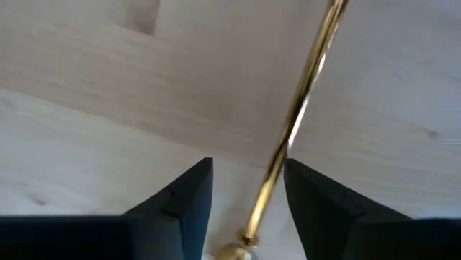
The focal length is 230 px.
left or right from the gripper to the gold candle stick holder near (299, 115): right
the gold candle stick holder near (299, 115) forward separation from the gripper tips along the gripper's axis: 0.5in
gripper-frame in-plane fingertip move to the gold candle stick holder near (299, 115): right 0.9in and up 0.9in
